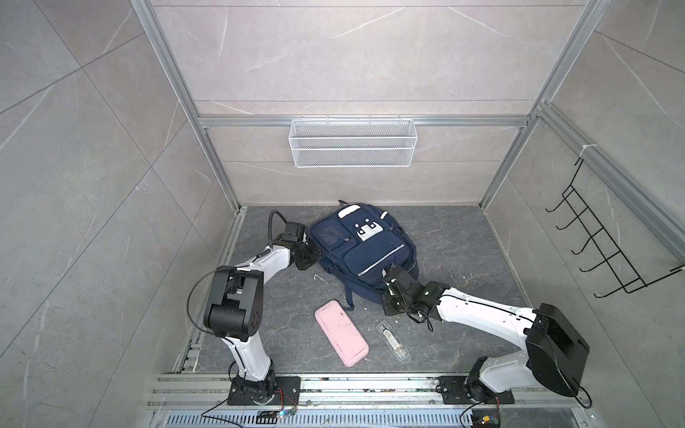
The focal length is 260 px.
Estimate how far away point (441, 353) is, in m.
0.82
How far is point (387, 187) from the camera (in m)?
1.19
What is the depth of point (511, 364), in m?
0.55
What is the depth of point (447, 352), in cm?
82.2
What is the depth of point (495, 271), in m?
1.01
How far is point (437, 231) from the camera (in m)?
1.14
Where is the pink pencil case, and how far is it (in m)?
(349, 344), 0.810 m
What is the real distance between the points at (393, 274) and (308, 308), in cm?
39.2
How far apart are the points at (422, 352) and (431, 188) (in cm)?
71.3
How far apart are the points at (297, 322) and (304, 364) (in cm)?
13.4
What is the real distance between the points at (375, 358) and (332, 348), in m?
0.14
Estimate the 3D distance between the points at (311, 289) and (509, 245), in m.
0.85
